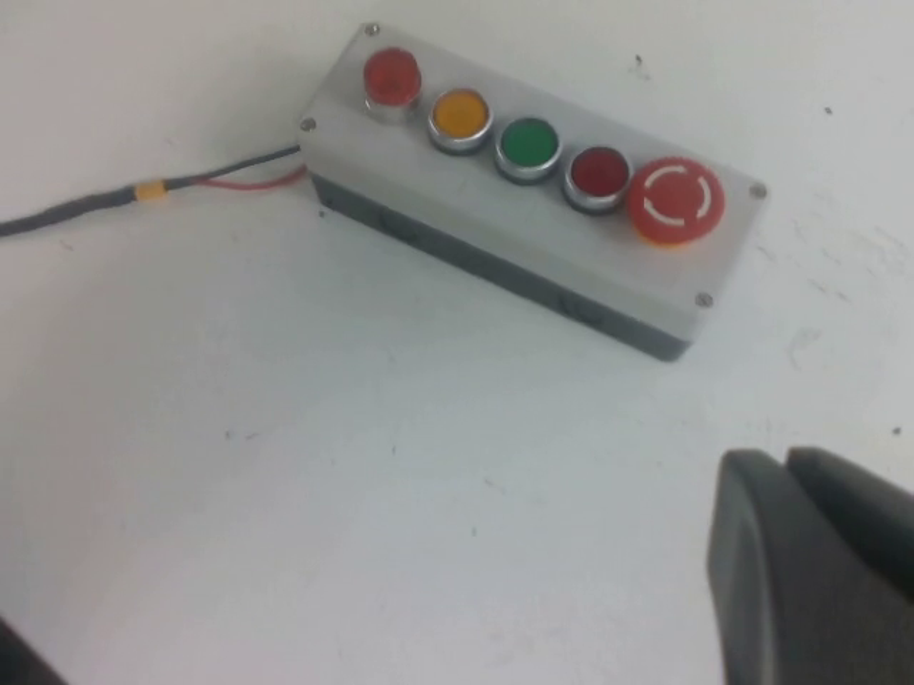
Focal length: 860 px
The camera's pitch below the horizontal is 70°.
